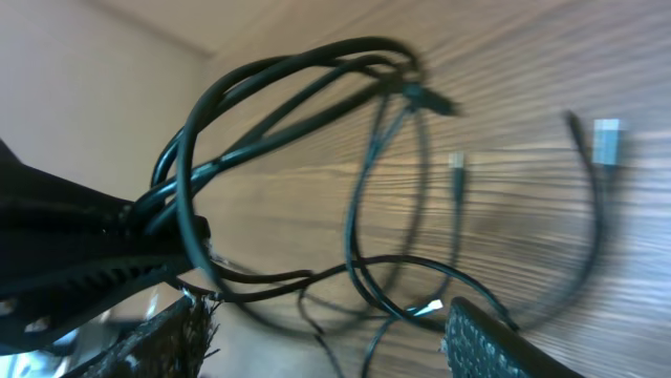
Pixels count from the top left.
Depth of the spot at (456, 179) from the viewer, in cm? 29.8 cm.
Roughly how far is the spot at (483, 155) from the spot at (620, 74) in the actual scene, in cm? 10.0 cm.
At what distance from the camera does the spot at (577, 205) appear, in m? 0.225 m.
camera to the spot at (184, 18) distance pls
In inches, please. 33.5 in.
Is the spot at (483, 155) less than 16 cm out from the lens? No.
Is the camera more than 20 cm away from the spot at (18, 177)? No.
